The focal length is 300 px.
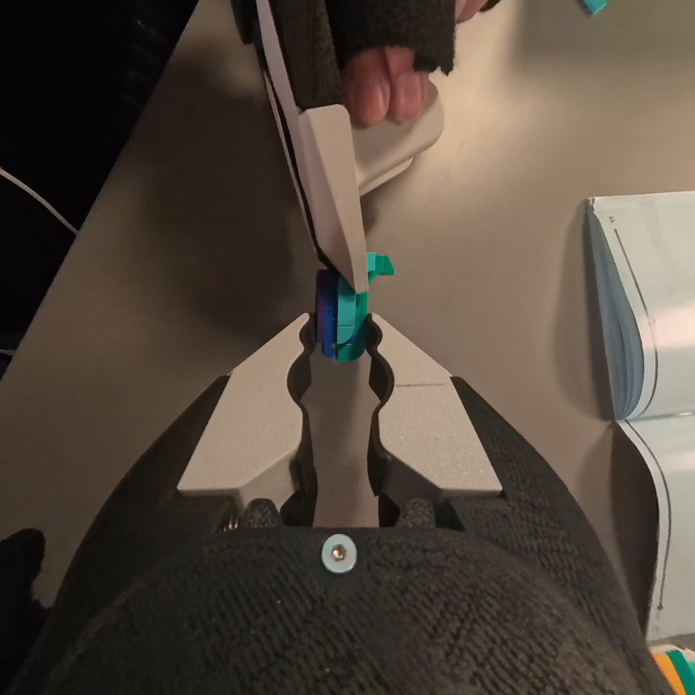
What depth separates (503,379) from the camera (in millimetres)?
170

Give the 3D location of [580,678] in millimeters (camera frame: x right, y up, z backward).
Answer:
(29, -42, -40)

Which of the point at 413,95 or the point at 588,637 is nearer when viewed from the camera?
the point at 588,637

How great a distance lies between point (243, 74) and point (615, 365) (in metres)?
0.260

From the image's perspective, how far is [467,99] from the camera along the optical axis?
17.2cm

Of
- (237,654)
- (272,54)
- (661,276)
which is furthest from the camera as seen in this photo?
(661,276)

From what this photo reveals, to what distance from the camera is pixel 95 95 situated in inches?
6.08

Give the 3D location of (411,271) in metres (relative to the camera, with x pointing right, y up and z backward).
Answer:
(0.035, 0.043, -0.168)

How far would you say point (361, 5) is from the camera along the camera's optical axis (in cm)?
8.3

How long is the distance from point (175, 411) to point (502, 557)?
0.516ft

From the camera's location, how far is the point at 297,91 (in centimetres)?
8.6

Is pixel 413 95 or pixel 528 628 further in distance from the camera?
pixel 413 95

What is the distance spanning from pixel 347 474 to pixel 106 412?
5.09 inches

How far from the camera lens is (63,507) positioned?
15.3 cm

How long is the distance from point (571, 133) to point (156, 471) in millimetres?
252

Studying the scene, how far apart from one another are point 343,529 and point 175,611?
2.7cm

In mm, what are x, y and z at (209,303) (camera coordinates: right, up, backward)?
(-74, 24, -160)

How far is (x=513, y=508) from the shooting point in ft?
0.201

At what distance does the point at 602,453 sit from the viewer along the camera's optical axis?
0.566 feet

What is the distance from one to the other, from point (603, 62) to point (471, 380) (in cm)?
20.1

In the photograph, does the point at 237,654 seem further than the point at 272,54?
No

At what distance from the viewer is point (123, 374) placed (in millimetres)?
156

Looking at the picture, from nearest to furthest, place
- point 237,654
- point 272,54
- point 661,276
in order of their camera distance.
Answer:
1. point 237,654
2. point 272,54
3. point 661,276
